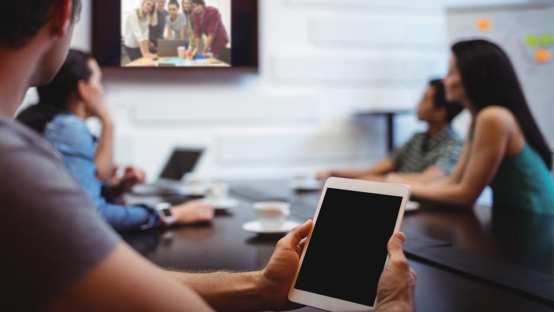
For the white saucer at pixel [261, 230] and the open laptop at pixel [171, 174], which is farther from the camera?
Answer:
open laptop
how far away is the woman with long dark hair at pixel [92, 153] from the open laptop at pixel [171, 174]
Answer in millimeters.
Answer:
951
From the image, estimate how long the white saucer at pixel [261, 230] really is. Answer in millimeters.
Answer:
155
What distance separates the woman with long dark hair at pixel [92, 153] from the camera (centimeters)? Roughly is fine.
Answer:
252
